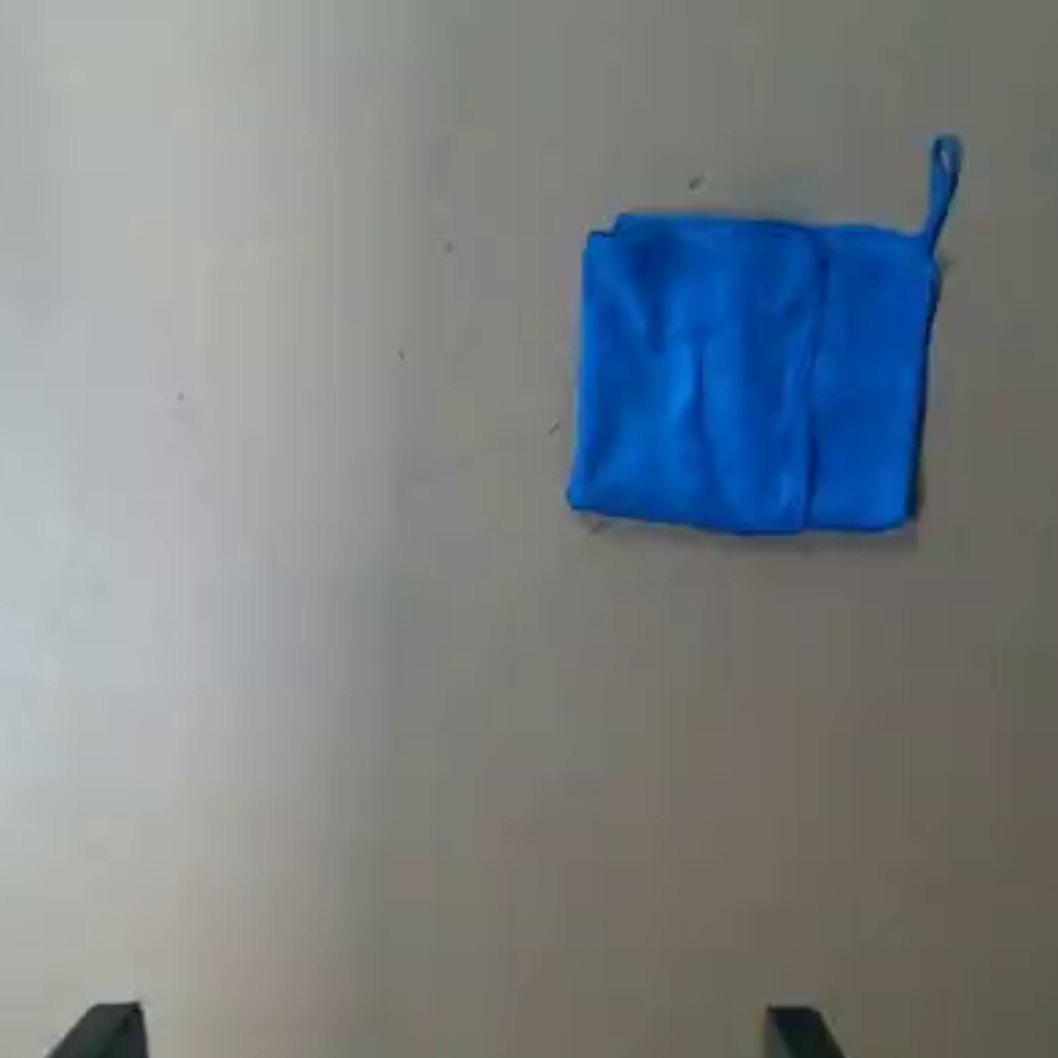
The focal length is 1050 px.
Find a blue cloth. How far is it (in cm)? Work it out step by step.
Pixel: (752, 348)
Endpoints: (583, 317), (927, 341)
Size in pixels = sqrt((927 - 583)^2 + (341 - 317)^2) = 345 px
True size: about 16.9 cm
Distance from the camera = focal length * true size / size in pixels = 1050 * 16.9 / 345 = 51.4 cm
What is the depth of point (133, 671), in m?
0.564
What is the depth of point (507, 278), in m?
0.512
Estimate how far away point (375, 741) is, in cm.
57.0
